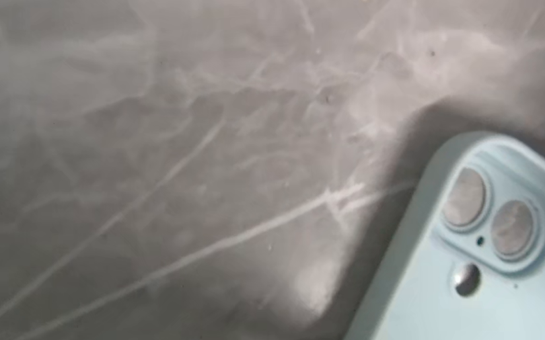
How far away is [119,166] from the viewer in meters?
0.090

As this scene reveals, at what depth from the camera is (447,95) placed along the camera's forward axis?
0.104 metres

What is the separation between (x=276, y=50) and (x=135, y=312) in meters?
0.057

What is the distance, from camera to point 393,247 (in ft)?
0.337

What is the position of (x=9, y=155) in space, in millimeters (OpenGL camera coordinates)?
(-46, 3, -87)

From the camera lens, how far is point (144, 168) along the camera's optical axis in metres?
0.091

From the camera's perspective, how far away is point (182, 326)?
9.6 centimetres

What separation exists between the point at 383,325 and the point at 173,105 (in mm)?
65

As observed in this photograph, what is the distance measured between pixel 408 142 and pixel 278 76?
3.4 cm

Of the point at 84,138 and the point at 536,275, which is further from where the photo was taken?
the point at 536,275

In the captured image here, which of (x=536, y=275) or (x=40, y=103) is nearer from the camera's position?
(x=40, y=103)

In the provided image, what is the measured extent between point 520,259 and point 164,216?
8.8 centimetres

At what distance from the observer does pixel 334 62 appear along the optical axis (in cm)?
9.7

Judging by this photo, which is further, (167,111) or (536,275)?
(536,275)

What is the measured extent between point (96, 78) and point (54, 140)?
13mm

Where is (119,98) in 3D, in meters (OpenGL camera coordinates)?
(-0.028, 0.013, -0.089)

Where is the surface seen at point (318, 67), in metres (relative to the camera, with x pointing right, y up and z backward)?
(0.010, 0.021, -0.097)

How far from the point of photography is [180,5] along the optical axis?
9.0 cm

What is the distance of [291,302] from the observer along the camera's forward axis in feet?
0.329

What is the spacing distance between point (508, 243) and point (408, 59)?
51mm

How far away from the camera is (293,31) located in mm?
95
